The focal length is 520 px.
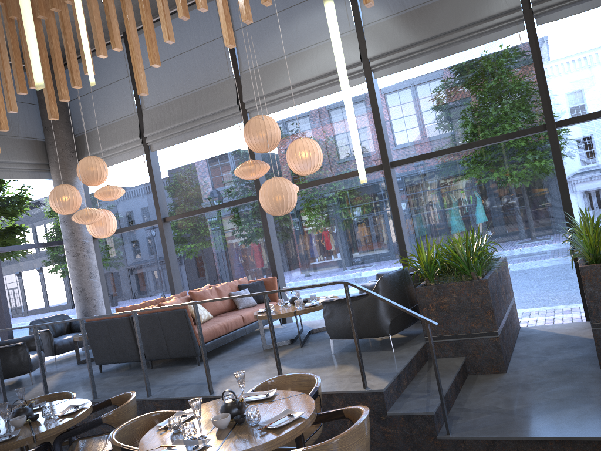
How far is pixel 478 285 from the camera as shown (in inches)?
194

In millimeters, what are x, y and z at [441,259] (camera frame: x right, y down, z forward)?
(1377, 331, 5100)

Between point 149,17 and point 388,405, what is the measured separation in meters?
4.38

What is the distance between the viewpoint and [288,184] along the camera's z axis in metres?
6.29

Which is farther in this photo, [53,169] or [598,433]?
[53,169]

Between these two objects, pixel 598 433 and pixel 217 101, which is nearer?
pixel 598 433

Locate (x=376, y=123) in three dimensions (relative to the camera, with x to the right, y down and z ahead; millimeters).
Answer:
(1044, -1399, 7149)

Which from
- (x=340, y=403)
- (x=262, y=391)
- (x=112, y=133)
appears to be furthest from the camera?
(x=112, y=133)

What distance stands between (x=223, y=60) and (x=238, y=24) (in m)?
0.59

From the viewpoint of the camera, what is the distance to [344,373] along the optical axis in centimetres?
458

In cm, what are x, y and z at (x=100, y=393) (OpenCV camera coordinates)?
(-218, 182, 566)

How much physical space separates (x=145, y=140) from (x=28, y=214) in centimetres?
347

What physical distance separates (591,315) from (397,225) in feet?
9.70

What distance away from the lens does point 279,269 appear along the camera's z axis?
8081 millimetres

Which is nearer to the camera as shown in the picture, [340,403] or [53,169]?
[340,403]

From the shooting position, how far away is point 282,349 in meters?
6.10

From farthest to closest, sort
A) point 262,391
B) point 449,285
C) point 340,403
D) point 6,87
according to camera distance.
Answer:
point 6,87 > point 449,285 > point 340,403 > point 262,391

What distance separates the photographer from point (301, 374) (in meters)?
4.00

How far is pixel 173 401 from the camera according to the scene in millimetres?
4911

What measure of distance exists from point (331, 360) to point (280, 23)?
5.09 metres

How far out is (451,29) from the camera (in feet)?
21.6

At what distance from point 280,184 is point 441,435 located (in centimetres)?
341

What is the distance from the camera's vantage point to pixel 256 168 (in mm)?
6513
